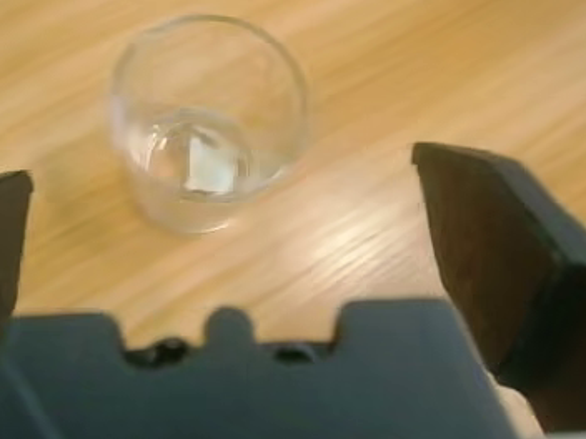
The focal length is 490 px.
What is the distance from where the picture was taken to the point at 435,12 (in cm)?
30.5

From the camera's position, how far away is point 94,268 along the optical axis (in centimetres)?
22.6

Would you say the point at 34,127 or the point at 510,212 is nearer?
the point at 510,212

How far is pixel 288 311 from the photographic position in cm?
24.7

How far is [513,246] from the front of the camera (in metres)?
0.087

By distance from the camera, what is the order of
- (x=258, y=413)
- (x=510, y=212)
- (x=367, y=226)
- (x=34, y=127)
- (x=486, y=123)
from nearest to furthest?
(x=258, y=413) → (x=510, y=212) → (x=34, y=127) → (x=367, y=226) → (x=486, y=123)

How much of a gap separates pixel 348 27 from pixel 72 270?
0.663 feet

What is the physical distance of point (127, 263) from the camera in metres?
0.231

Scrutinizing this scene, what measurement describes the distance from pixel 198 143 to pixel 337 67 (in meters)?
0.091

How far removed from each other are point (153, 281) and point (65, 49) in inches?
5.16

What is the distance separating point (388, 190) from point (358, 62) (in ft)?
0.247

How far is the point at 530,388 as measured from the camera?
0.089 metres

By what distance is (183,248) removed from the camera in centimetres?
24.0

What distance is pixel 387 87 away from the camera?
0.941 ft

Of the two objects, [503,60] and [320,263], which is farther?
[503,60]

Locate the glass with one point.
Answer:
(207, 120)

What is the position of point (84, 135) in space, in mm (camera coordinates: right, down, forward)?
(-105, -43, 237)

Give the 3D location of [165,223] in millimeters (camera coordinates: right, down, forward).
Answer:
(-62, 2, 236)
